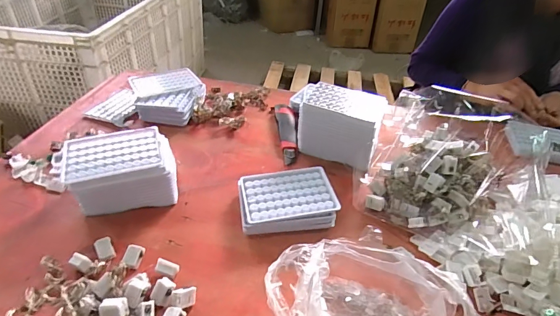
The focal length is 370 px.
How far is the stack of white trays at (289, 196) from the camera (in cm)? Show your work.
Edge pixels: (239, 208), (338, 198)
Real size ~ 14.6 cm
Apparent size = sqrt((338 - 239)**2 + (208 - 198)**2) = 100 px
Depth = focal length * real size / apparent size = 370 * 14.6 / 100 = 54.0 cm
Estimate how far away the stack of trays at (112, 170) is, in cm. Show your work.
Edge pixels: (61, 179), (175, 164)
Real size ~ 17.0 cm
Apparent size = sqrt((175 - 61)**2 + (179 - 164)**2) = 115 px
Depth = focal length * real size / apparent size = 370 * 17.0 / 115 = 54.7 cm
